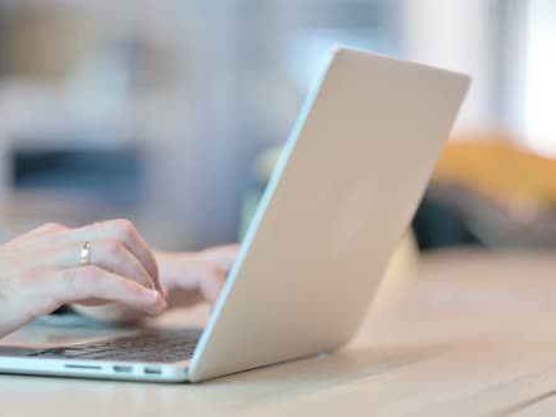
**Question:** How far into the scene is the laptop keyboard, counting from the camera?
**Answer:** It's roughly 114.8 centimeters from the lens.

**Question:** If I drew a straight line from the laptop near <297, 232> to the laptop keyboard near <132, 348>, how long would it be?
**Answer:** About 16.9 centimeters apart.

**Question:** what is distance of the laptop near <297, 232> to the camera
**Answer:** Roughly 105.1 centimeters.

